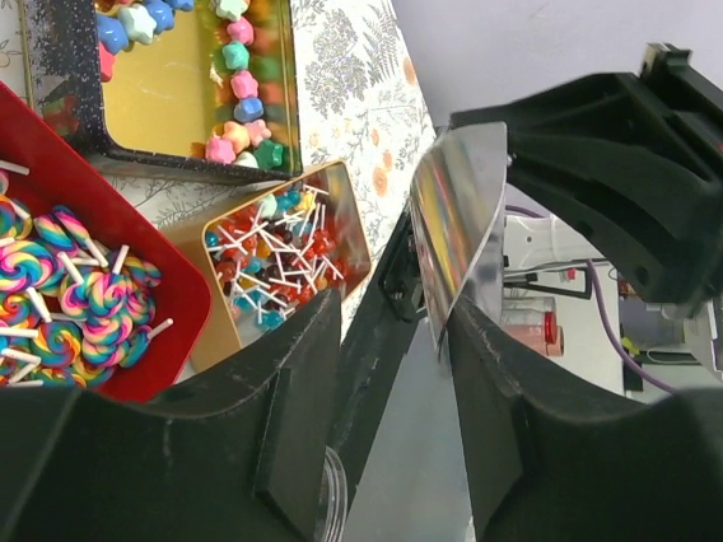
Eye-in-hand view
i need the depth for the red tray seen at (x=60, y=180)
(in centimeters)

24.0

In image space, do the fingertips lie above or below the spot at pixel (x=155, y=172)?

below

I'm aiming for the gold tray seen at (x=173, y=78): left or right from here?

left

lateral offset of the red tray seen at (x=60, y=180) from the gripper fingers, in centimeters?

left: 16.3

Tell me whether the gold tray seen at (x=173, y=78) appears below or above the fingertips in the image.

above

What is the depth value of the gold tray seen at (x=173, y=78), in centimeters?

34.2

